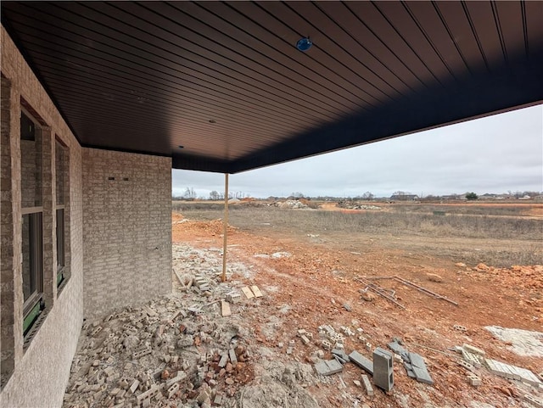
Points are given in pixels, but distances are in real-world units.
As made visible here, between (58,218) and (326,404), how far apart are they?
163 inches

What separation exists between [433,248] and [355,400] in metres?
9.24

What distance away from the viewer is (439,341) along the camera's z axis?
11.9 feet

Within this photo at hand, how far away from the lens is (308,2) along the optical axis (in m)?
1.18

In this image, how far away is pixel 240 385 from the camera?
8.87 feet

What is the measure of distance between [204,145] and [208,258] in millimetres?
5318

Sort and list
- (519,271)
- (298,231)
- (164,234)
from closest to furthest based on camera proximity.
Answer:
(164,234) → (519,271) → (298,231)

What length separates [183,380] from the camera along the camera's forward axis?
279cm

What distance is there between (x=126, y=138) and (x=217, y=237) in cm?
928

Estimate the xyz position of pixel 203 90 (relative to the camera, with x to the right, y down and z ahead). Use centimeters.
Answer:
(-68, -113, 209)

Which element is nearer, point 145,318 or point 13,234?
point 13,234

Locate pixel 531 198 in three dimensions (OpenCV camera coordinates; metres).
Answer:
(36.61, -0.72, 29.53)

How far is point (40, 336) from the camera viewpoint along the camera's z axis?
174 cm

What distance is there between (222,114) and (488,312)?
6.76 meters

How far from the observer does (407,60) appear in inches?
65.0

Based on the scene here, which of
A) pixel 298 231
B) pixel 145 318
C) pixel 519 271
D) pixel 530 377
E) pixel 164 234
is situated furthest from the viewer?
pixel 298 231

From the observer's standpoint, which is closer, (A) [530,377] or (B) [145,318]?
(A) [530,377]

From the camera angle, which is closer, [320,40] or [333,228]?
[320,40]

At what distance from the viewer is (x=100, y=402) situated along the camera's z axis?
2.53 metres

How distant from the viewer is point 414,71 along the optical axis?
1793 millimetres

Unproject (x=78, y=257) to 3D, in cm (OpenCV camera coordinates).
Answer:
(-332, 92, 361)

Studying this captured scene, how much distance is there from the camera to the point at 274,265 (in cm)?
751

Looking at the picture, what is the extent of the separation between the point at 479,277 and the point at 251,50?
8.77 metres
